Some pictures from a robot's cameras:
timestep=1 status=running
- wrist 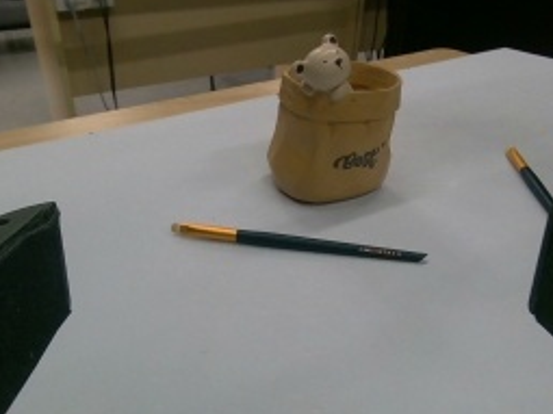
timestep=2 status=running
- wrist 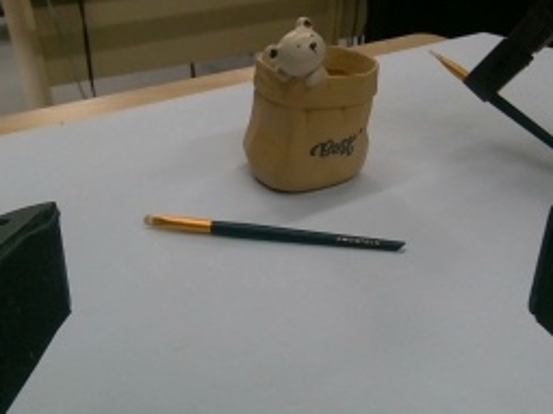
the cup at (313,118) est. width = 0.07 m
